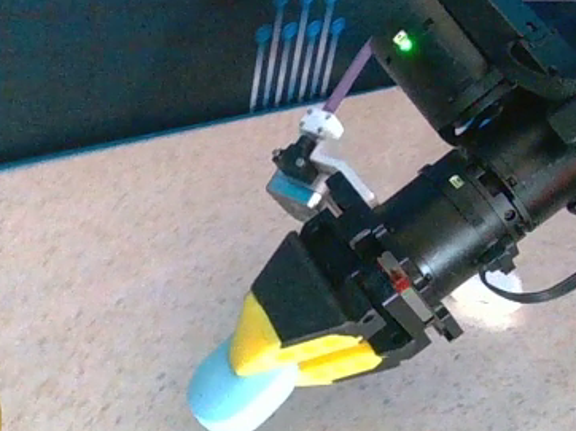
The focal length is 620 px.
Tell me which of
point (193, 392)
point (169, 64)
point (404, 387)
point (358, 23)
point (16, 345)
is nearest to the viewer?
point (193, 392)

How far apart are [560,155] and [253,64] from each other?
1.481ft

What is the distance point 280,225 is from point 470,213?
266mm

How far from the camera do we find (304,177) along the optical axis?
349 millimetres

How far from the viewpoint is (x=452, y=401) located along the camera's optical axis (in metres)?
0.416

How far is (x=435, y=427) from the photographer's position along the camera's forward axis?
0.397 m

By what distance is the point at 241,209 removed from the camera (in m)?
0.545

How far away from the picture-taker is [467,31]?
0.936 ft

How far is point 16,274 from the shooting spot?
43.9cm

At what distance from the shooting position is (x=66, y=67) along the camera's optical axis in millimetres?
541

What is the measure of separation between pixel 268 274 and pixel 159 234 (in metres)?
0.216

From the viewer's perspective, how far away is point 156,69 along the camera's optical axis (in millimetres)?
601

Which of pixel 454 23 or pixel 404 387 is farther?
pixel 404 387

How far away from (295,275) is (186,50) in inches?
15.05

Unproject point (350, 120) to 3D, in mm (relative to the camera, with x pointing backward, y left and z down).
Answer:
(-722, -74, -113)

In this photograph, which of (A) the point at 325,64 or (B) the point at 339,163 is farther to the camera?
(A) the point at 325,64

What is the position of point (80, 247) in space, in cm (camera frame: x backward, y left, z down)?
(-47.2, 15.7, 2.4)

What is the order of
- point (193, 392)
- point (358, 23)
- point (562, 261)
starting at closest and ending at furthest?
point (193, 392)
point (562, 261)
point (358, 23)

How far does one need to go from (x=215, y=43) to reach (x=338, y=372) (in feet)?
1.345

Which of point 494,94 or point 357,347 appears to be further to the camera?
point 357,347

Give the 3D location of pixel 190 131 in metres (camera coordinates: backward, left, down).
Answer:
(-0.638, 0.101, -0.088)

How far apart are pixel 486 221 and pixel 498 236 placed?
1.0 centimetres

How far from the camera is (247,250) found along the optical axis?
503mm
